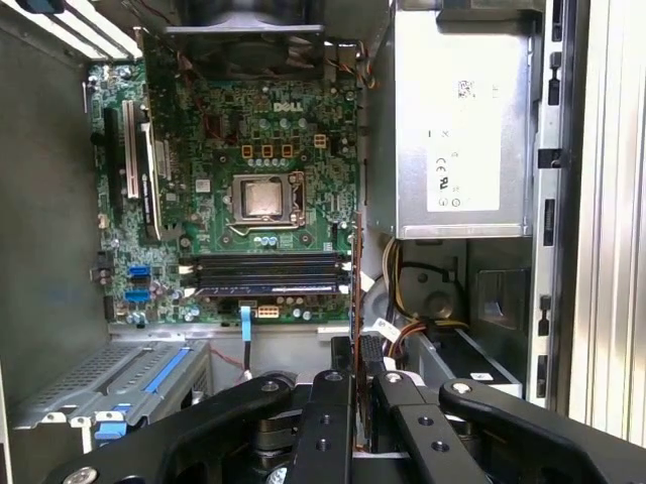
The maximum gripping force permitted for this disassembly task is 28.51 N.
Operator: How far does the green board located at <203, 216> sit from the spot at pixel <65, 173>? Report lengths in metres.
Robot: ~0.117 m
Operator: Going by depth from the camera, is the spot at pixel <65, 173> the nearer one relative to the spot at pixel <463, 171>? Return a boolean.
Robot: False
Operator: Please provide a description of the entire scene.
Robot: An open metal computer case contains a green circuit board with an exposed processor and a row of memory slots. A silver power supply bearing a white label is mounted to the right of the board, with bundled cables below it. The black jaws of a gripper reach in from the bottom of the view.
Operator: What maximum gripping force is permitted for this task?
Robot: The maximum permitted gripping force is 28.51 N.
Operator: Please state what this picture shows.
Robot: The picture shows the interior of an open desktop computer case, with a black gripper extending into view from the bottom edge.
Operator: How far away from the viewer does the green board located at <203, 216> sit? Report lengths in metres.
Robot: ~0.376 m
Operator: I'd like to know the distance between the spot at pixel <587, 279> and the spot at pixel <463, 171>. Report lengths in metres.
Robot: ~0.093 m
